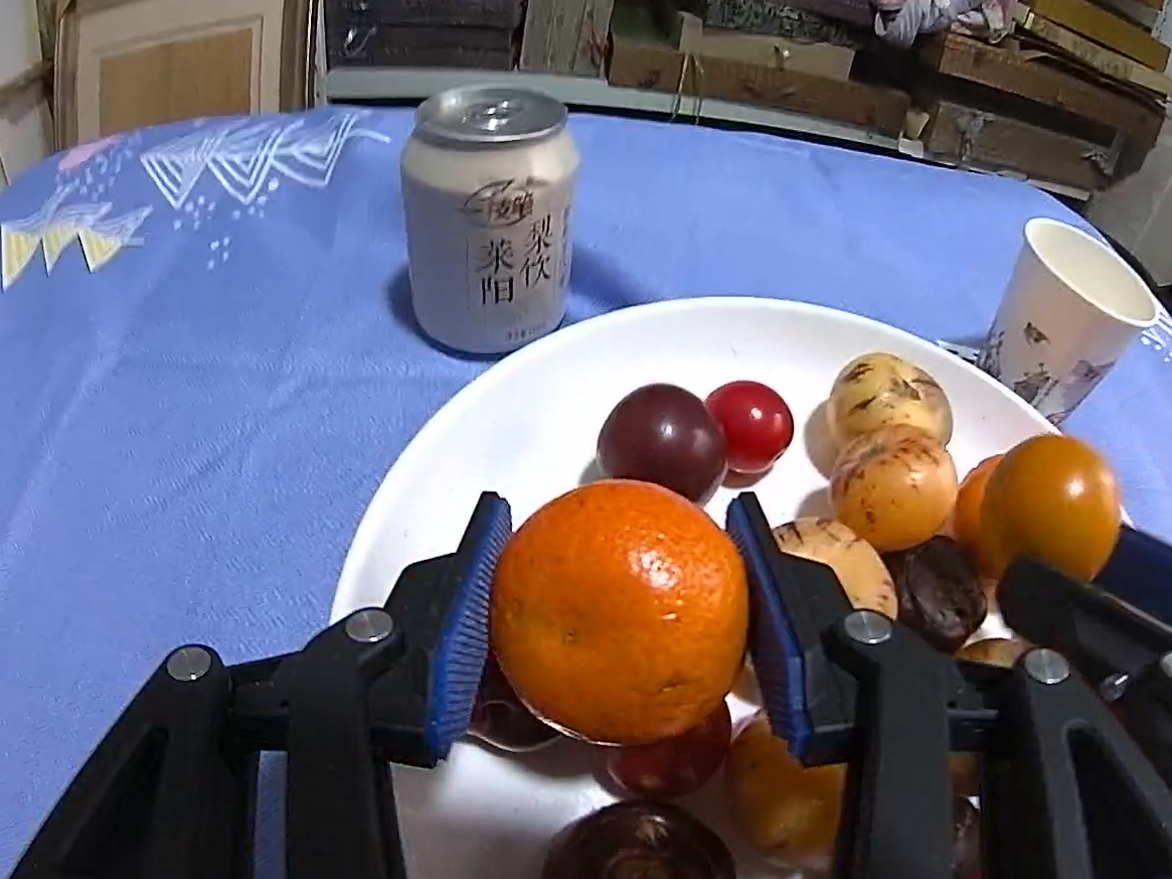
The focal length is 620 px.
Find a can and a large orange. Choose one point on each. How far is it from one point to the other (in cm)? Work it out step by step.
Can: pixel (490, 234), depth ≈ 20.0 cm
Large orange: pixel (621, 611), depth ≈ 8.3 cm
Offset across the image ≈ 8.8 cm
Depth offset = 20.0 − 8.3 = 11.7 cm
Total distance = √(offset across the image² + depth offset²) = √(8.8² + 11.7²) = 14.6 cm
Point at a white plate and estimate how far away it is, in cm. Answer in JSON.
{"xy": [525, 400], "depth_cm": 18.1}
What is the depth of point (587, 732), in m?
0.09
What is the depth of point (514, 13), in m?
1.01
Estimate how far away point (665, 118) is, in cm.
112.7
